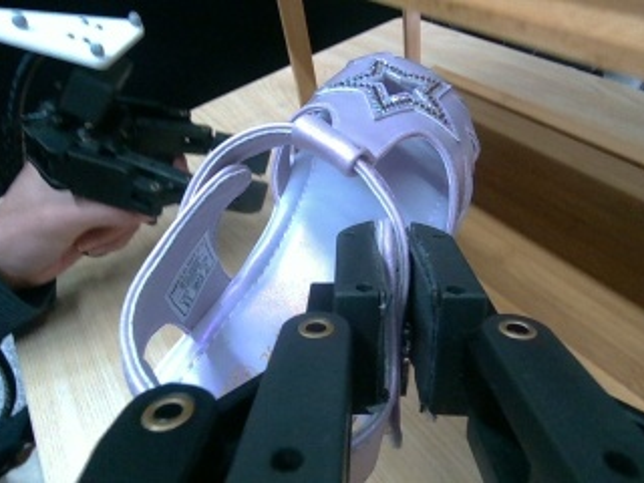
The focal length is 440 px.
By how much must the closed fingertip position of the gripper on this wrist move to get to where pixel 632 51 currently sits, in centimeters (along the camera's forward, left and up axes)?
(1.6, -8.0, 6.5)

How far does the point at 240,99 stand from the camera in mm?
555

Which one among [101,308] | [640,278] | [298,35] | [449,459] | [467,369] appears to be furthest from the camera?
[298,35]

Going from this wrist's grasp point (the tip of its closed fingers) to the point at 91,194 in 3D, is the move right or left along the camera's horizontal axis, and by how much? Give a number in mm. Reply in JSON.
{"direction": "left", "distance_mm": 151}

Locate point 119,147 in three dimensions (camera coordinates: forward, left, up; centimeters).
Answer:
(27.1, 12.2, 5.7)

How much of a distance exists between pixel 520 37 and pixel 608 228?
0.222 meters

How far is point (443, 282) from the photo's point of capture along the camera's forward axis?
7.9 centimetres

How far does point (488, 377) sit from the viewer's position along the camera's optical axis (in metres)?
0.066

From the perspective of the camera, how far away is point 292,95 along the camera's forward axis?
54.3cm

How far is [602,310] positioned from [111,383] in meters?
0.328

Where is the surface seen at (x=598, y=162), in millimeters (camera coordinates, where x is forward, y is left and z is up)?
(362, -239, 69)

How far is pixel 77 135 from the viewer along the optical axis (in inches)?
10.41

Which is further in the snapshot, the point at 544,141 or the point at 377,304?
the point at 544,141

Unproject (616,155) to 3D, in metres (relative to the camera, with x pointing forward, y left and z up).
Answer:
(0.362, -0.256, 0.074)

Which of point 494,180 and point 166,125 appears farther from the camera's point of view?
point 494,180

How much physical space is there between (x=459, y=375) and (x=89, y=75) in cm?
26.5

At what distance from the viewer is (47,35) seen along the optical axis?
0.777 feet

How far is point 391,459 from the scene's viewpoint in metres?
0.237

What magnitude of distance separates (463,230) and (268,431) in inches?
12.17

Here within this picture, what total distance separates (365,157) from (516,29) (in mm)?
97

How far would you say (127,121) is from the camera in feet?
0.942

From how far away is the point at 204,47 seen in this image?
853mm

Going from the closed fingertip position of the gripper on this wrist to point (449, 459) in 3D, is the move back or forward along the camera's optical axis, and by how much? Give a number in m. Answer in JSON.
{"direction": "forward", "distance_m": 0.120}

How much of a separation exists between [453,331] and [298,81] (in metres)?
0.374

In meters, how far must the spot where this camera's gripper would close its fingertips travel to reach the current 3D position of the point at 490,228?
0.251

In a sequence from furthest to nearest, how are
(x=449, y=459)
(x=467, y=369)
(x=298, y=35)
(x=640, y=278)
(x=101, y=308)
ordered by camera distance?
(x=298, y=35)
(x=101, y=308)
(x=640, y=278)
(x=449, y=459)
(x=467, y=369)

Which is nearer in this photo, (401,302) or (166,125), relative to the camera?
(401,302)
